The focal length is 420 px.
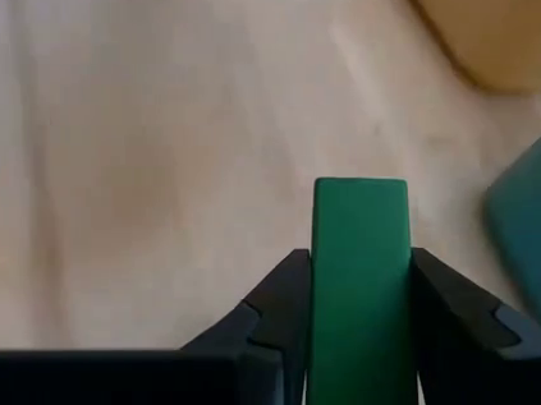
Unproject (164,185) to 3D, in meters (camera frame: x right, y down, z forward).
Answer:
(-0.045, -0.007, 0.186)

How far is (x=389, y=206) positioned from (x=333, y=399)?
0.04m

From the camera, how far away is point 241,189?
20.1 cm

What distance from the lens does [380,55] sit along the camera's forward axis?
31.4 cm

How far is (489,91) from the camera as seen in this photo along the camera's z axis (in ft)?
1.21

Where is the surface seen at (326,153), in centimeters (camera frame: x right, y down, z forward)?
(3.3, -2.8, 23.8)

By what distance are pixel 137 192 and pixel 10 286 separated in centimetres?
5.5

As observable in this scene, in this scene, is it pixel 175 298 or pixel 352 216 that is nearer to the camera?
pixel 352 216

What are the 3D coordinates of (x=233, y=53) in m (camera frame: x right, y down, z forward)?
(-0.021, -0.087, 0.244)

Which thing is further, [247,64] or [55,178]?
[247,64]

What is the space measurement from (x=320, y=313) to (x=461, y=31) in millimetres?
343

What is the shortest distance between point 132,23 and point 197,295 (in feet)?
0.48

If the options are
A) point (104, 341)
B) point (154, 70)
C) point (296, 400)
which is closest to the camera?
point (296, 400)

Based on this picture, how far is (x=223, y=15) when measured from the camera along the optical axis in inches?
10.07

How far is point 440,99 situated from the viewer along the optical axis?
323mm

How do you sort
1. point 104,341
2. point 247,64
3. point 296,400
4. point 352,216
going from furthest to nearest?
point 247,64, point 104,341, point 352,216, point 296,400

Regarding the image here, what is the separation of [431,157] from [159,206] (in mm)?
190

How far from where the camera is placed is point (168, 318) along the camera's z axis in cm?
16.1

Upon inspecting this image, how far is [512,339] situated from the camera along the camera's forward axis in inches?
2.31

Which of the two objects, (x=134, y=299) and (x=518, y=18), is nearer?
(x=134, y=299)

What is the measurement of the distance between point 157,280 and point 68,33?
0.407 ft

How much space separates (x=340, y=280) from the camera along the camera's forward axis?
0.09 metres

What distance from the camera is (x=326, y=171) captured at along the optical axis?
23.1 centimetres
